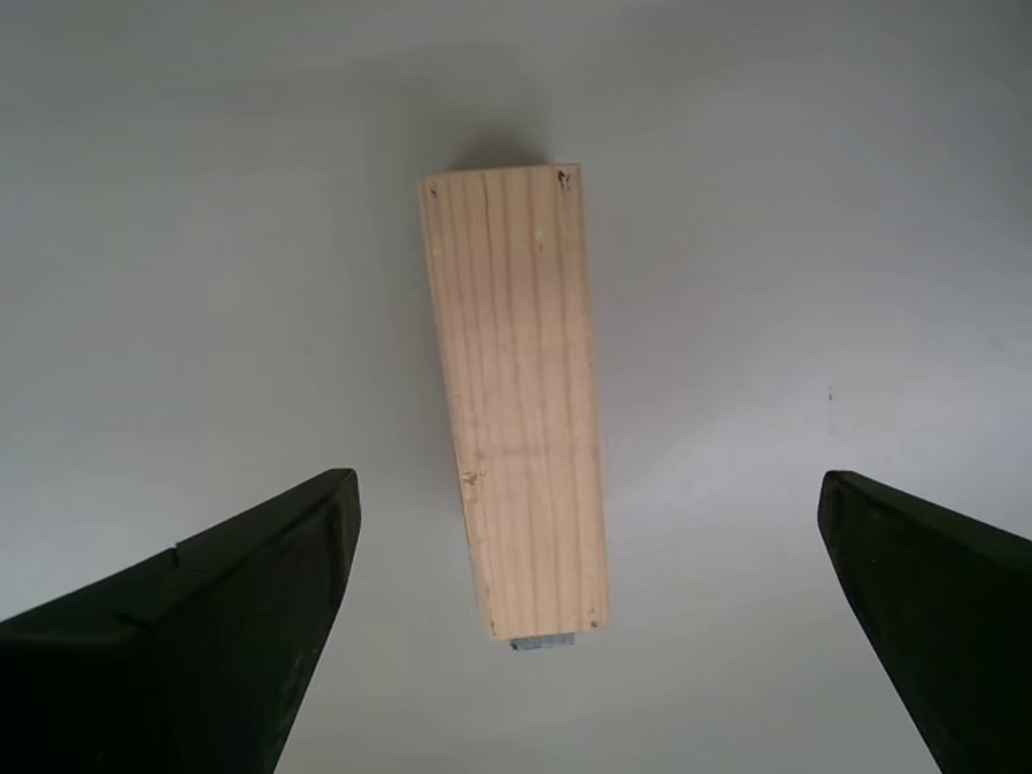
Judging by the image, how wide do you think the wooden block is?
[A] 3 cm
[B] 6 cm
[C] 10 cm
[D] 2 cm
A

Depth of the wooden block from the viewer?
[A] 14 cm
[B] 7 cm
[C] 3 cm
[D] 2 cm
A

